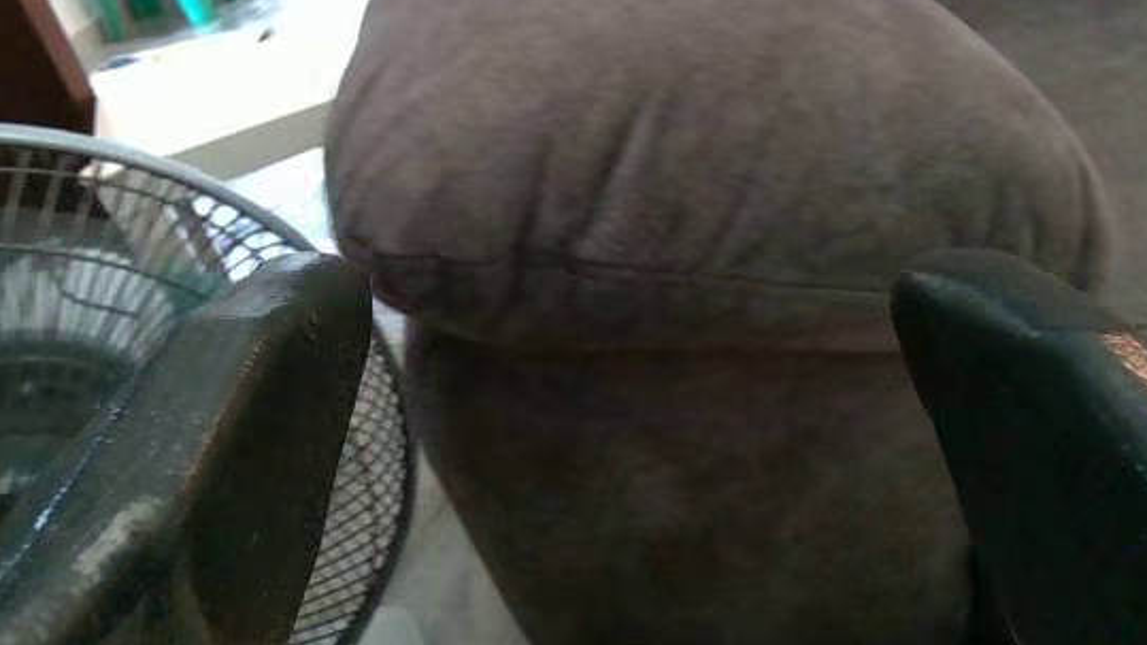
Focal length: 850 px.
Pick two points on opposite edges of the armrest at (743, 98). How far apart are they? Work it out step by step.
Real size ≈ 23.1 cm
Edges: (339, 98), (1043, 98)
Size in pixels = 1043 − 339 = 704 px
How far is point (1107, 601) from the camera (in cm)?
6.5
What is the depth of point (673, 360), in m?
0.289
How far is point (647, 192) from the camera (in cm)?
23.6
